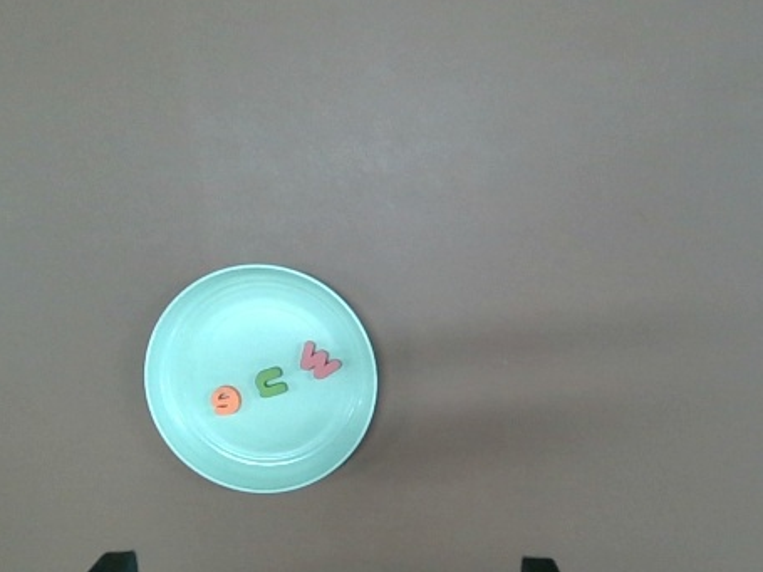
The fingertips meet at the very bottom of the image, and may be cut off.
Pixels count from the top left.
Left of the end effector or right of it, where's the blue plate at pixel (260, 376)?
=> That's left.
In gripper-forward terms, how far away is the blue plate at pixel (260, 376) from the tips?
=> I'd say 40.4 cm.
